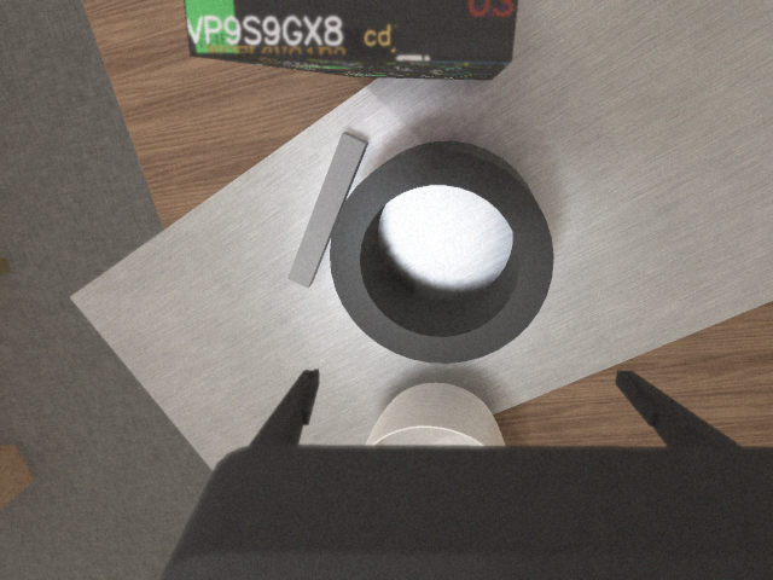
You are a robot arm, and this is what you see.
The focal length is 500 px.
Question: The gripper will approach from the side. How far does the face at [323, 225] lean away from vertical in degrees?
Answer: About 90 deg.

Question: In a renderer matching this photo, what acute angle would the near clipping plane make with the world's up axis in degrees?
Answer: About 67 deg.

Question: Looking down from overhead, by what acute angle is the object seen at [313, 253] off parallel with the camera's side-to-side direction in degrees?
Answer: About 66 deg.

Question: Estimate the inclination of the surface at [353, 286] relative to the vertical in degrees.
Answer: About 90 deg.

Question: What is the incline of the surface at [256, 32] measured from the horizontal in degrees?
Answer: About 0 deg.

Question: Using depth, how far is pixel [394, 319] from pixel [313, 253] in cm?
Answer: About 7 centimetres.

